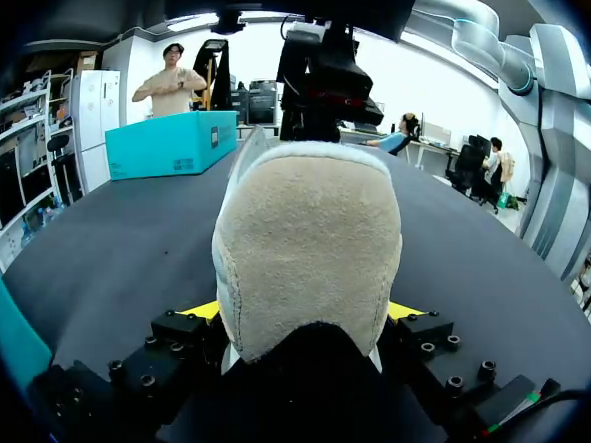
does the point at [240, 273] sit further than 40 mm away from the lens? yes
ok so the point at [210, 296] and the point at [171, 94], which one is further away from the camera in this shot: point at [171, 94]
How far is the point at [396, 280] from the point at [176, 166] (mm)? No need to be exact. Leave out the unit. 463
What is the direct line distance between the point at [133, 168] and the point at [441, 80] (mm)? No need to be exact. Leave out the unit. 4267
